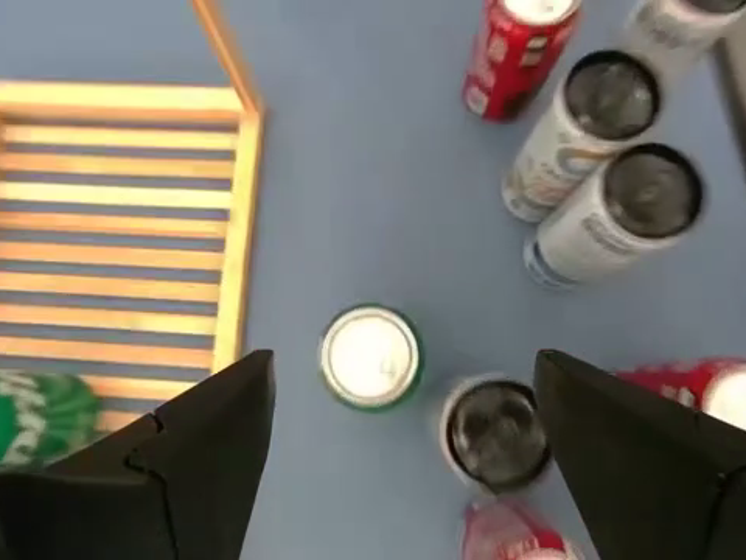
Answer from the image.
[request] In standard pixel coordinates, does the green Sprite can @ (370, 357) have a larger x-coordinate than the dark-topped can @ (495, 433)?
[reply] No.
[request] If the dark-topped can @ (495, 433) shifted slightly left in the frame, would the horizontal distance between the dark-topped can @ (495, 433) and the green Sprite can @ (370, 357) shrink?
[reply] Yes.
